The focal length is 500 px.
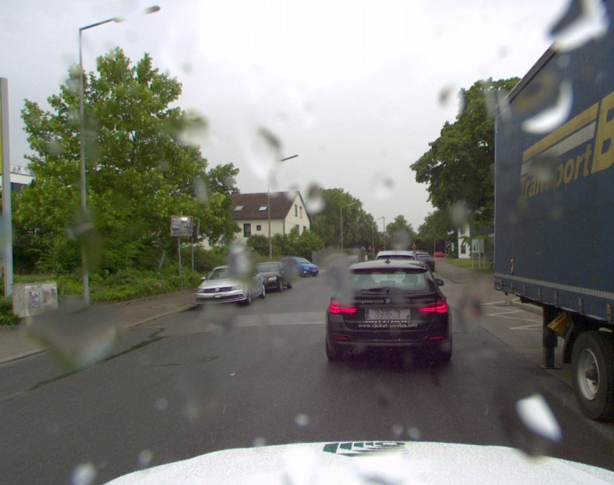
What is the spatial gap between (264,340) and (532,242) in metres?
5.10

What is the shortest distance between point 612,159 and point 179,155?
75.6ft

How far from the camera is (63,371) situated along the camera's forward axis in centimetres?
775

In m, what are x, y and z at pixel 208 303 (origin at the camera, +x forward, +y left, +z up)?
(16.71, 3.13, -1.99)

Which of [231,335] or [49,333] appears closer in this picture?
[231,335]

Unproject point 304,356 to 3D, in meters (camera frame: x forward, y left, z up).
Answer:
(6.33, -0.01, -1.44)

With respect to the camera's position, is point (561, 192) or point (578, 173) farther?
point (561, 192)

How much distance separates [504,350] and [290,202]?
59.9 meters

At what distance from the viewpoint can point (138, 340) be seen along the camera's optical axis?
10.4 m

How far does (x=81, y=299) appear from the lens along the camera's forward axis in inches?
625

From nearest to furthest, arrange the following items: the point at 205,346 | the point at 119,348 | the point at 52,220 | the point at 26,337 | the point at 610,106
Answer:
the point at 610,106
the point at 205,346
the point at 119,348
the point at 26,337
the point at 52,220

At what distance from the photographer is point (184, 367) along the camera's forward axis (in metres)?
7.20

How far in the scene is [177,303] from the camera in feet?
60.1

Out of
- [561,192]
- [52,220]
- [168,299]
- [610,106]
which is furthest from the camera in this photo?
[52,220]

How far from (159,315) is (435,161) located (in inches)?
820

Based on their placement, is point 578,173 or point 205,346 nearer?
point 578,173

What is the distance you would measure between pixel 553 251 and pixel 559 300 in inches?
20.8

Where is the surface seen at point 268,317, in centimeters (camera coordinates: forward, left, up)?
(1280, 89, -188)

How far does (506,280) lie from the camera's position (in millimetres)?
6848

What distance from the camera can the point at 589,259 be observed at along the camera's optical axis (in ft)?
13.6

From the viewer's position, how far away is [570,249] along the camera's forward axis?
4.52 metres

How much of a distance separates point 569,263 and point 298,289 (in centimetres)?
1927

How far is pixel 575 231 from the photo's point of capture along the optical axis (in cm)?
444
